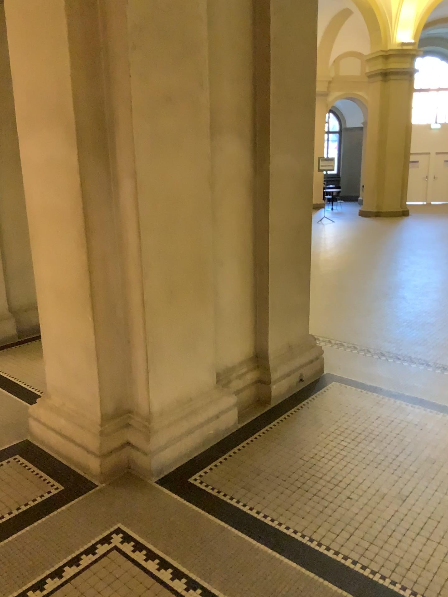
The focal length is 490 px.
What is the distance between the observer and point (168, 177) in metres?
2.48

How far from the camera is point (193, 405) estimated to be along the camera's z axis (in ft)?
9.33

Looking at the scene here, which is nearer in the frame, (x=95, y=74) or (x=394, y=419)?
(x=95, y=74)

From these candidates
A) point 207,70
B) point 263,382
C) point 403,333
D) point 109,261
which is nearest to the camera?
point 109,261

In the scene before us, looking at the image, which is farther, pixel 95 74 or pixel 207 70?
pixel 207 70

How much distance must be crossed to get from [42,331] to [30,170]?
0.89 meters

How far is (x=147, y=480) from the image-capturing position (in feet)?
8.40

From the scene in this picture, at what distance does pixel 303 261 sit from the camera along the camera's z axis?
3607 mm

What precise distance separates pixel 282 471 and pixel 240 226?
58.1 inches

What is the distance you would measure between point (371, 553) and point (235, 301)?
64.2 inches

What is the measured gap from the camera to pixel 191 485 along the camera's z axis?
99.1 inches

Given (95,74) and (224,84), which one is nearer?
(95,74)

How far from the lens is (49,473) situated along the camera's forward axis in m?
2.64

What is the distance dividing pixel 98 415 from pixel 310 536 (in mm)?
1186

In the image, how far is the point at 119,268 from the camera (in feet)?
8.22

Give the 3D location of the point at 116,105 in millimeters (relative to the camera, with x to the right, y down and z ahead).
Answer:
(-492, -866, 2289)

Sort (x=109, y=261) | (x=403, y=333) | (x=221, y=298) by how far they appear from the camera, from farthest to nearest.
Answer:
(x=403, y=333) → (x=221, y=298) → (x=109, y=261)

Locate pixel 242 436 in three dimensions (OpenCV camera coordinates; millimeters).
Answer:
(118, 868, 2977)

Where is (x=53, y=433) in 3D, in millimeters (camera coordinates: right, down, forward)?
(-974, 816, 2844)

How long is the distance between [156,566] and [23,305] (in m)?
3.48

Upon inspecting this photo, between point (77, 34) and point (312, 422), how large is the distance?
97.9 inches

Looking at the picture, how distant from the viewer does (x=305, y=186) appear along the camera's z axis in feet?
11.4

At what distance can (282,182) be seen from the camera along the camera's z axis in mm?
3271
